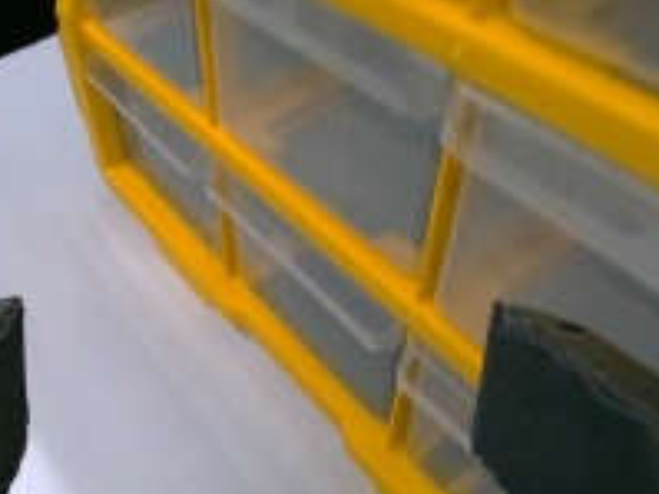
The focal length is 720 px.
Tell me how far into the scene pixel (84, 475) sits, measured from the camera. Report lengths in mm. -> 316
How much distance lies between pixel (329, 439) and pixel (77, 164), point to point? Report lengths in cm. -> 26.4
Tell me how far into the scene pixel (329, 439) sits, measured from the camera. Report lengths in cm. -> 33.8
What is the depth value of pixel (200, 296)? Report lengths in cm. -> 39.5
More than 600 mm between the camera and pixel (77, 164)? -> Nope
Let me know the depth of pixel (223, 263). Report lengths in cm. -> 37.0
